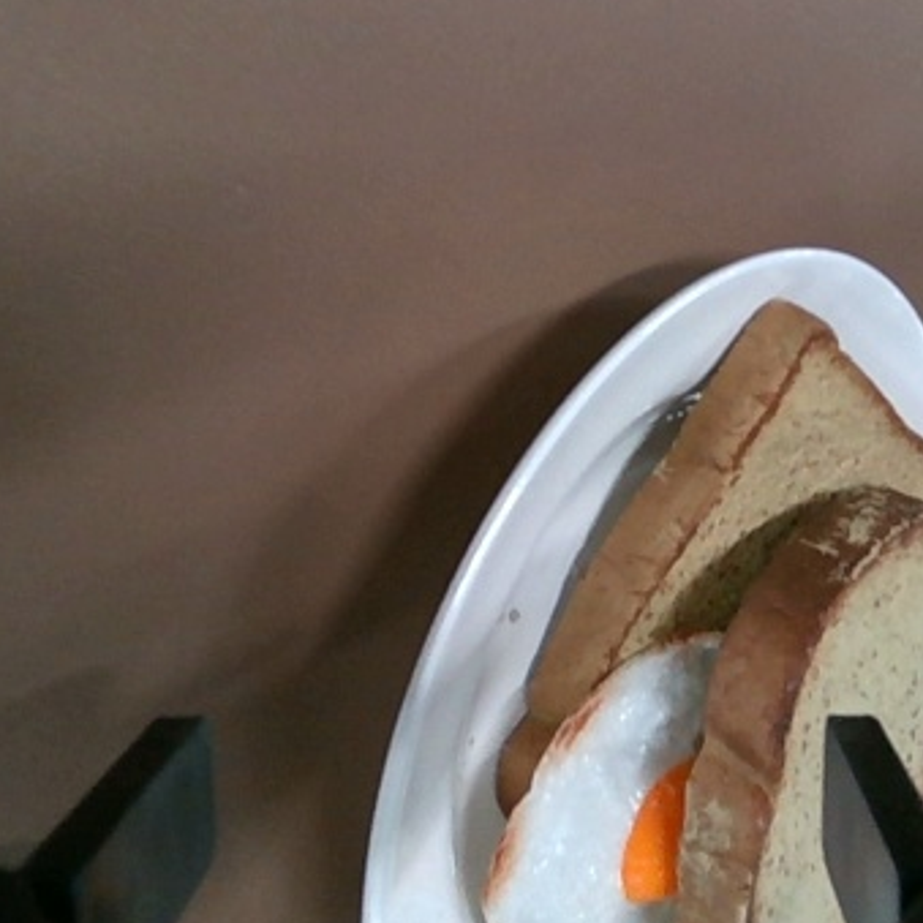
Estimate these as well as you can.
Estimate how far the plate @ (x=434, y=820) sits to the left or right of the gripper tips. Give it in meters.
left: 0.018 meters
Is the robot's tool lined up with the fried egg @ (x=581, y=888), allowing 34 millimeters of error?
no
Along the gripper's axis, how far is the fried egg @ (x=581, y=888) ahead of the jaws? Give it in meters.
0.053 meters
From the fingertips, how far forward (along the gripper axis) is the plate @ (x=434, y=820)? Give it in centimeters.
3.2 centimeters
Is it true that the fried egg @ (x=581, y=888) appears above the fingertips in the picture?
no
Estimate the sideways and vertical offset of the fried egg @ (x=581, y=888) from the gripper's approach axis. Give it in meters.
right: 0.009 meters / down: 0.059 meters
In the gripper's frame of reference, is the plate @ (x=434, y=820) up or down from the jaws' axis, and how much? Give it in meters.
down: 0.031 meters
